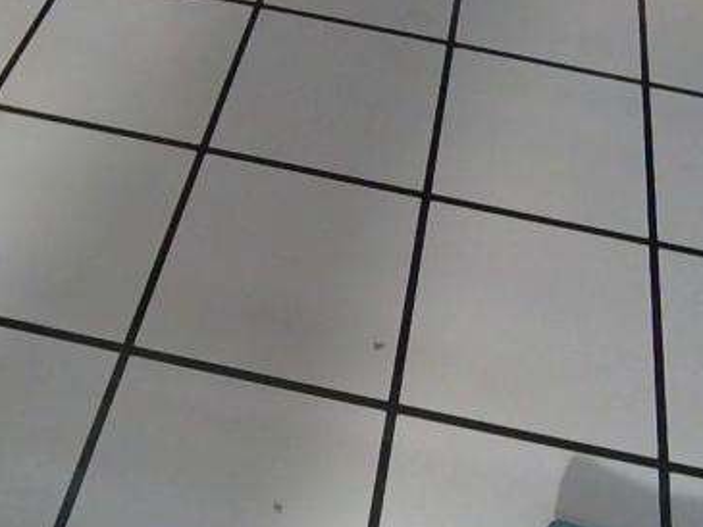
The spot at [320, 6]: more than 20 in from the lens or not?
no
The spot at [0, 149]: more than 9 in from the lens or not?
yes
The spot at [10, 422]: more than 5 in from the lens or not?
yes
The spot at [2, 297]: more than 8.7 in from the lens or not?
yes
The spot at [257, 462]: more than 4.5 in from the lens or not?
yes
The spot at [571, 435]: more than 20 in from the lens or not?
no
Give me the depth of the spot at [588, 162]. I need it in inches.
13.9
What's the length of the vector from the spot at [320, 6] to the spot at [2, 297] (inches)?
8.4
